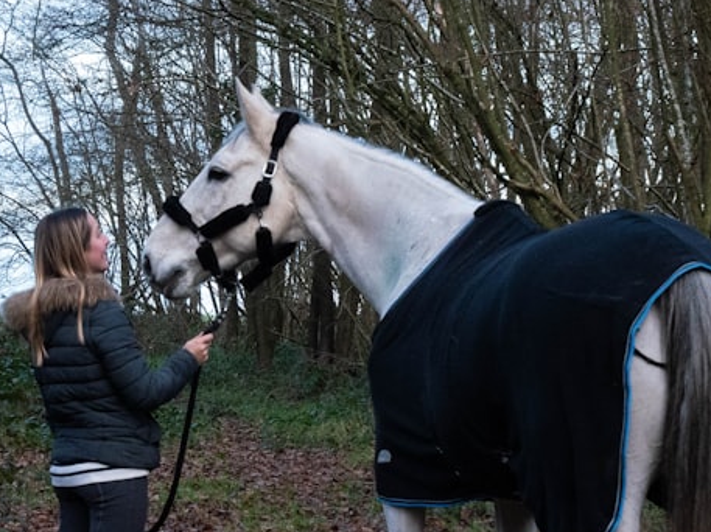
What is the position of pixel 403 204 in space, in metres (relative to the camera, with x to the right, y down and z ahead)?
(0.20, -0.26, 5.50)

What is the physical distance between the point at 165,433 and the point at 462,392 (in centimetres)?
1253

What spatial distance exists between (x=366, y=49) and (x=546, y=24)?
1.53m

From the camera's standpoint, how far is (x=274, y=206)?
5841 mm

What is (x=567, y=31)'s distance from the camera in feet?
30.2

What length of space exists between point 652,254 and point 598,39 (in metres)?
7.01

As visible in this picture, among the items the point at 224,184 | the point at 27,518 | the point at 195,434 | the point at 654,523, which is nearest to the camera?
the point at 224,184

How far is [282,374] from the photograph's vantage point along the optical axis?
927 inches

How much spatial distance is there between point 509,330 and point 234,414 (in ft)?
52.4

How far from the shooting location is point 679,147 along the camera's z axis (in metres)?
7.01

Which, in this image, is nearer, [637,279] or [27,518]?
[637,279]

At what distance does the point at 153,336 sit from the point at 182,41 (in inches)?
427

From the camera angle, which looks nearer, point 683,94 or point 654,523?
point 683,94

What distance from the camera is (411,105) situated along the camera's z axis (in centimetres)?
1018

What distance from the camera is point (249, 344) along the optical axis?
2592 centimetres

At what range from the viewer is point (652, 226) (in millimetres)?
4114

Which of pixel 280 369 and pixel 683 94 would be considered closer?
pixel 683 94

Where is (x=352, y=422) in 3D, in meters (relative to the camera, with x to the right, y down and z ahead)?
(-0.04, 2.18, 17.95)

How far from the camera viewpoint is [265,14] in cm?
1078

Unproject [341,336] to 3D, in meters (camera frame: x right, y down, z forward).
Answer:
(-0.26, 1.28, 23.40)

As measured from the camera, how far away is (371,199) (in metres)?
5.60

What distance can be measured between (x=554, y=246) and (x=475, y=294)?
52cm

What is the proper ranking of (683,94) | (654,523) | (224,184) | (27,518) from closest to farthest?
(224,184) → (683,94) → (654,523) → (27,518)
